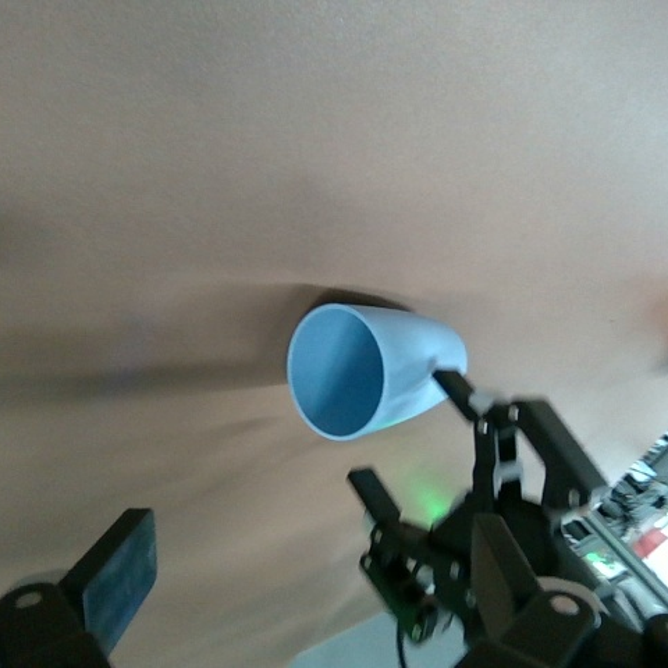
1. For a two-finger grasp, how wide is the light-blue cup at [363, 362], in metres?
0.07 m
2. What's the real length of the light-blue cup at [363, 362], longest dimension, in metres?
0.12 m
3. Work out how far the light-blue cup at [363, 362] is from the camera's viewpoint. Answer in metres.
0.36 m
